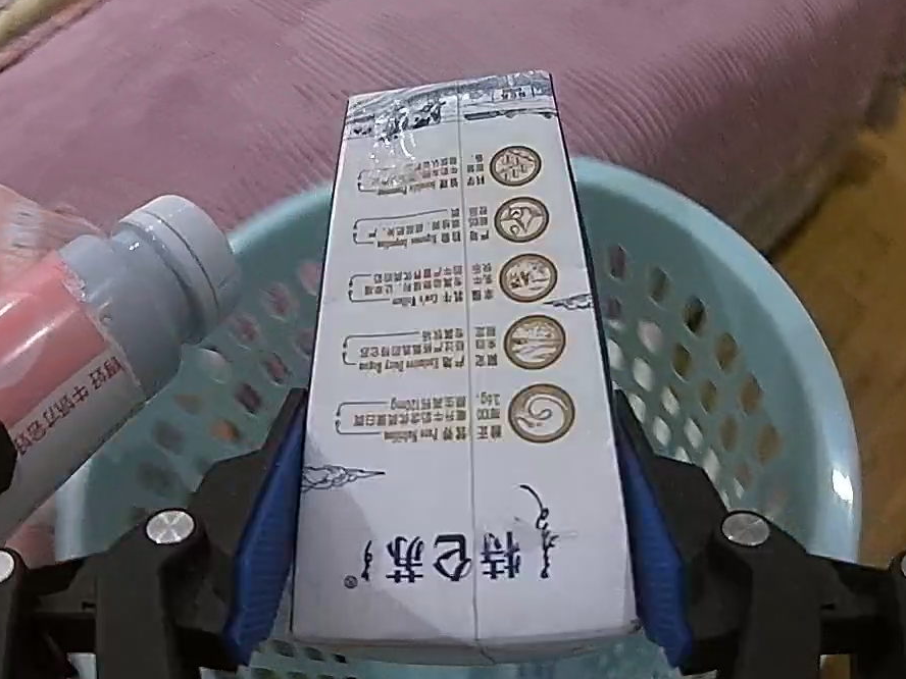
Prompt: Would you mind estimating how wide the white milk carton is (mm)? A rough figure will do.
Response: ~52 mm

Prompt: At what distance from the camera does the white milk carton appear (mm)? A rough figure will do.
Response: ~103 mm

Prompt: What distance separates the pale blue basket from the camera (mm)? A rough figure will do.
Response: ~173 mm

